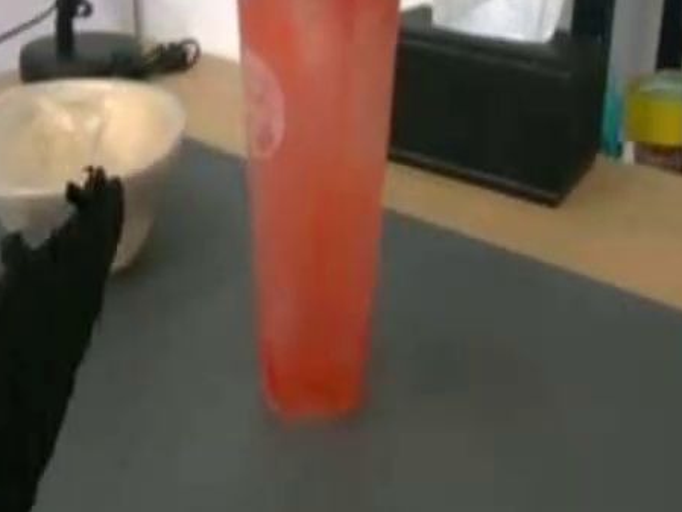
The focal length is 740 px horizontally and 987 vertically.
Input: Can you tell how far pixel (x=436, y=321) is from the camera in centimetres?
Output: around 46.6 centimetres
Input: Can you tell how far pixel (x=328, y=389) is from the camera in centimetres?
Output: around 37.5 centimetres
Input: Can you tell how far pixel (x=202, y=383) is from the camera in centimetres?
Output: around 41.6 centimetres
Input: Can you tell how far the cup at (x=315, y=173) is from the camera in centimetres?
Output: around 33.5 centimetres
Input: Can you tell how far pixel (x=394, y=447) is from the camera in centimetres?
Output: around 37.3 centimetres
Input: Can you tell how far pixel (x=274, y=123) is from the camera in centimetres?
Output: around 33.4 centimetres
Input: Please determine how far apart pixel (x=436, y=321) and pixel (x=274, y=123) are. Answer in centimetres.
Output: around 17.7 centimetres
